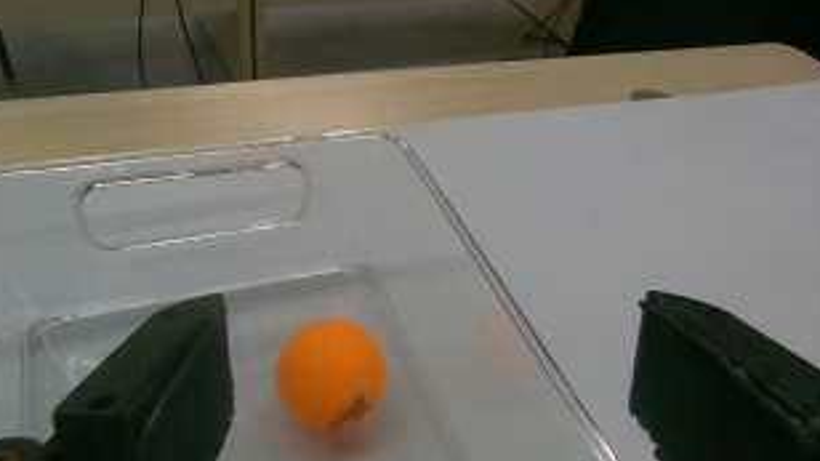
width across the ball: 4.0 centimetres
